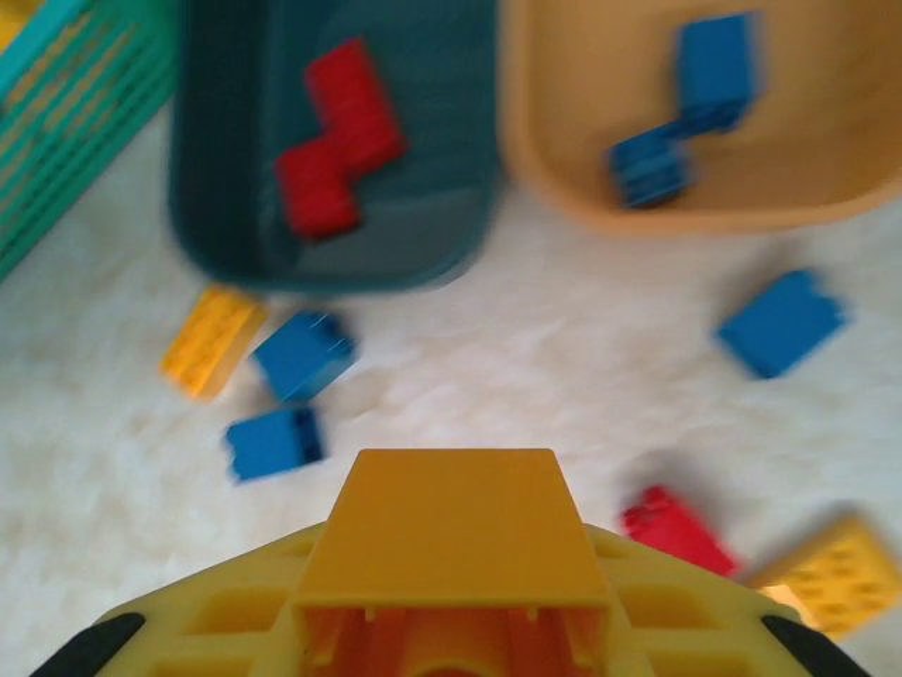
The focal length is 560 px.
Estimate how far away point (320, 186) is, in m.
0.30
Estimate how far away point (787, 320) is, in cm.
23.5
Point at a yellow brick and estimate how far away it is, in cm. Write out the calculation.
Position in the image: (214, 339)
Opposite edges: (185, 324), (240, 358)
Span in pixels = sqrt((240 - 185)**2 + (358 - 324)**2) = 65 px
Physical span ~ 3.6 cm
Distance = focal length * physical span / span in pixels = 560 * 3.6 / 65 = 31.0 cm
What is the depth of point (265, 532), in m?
0.32
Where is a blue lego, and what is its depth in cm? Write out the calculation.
Position in the image: (791, 318)
Opposite edges: (759, 297), (807, 355)
Span in pixels = sqrt((807 - 759)**2 + (355 - 297)**2) = 75 px
Physical span ~ 3.1 cm
Distance = focal length * physical span / span in pixels = 560 * 3.1 / 75 = 23.1 cm
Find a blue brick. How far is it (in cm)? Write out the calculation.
Position in the image: (274, 443)
Opposite edges: (233, 452), (318, 432)
Span in pixels = sqrt((318 - 233)**2 + (452 - 432)**2) = 87 px
Physical span ~ 4.5 cm
Distance = focal length * physical span / span in pixels = 560 * 4.5 / 87 = 29.0 cm
